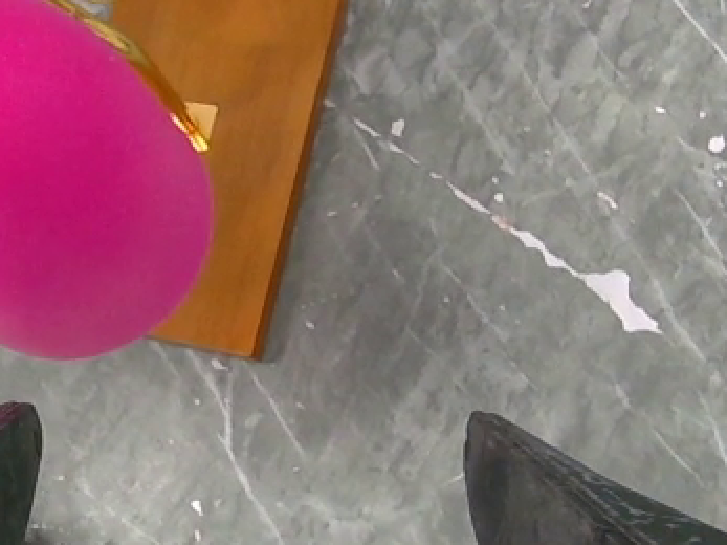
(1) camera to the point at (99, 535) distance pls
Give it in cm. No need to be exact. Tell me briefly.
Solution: 37 cm, roughly.
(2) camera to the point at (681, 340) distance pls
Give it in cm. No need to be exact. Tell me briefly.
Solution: 37 cm, roughly.
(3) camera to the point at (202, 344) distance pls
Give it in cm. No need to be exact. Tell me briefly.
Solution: 37 cm, roughly.
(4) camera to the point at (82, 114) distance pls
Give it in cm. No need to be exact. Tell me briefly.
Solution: 16 cm, roughly.
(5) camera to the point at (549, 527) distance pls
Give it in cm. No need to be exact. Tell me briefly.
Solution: 11 cm, roughly.
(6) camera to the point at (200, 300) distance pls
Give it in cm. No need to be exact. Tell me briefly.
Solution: 38 cm, roughly.
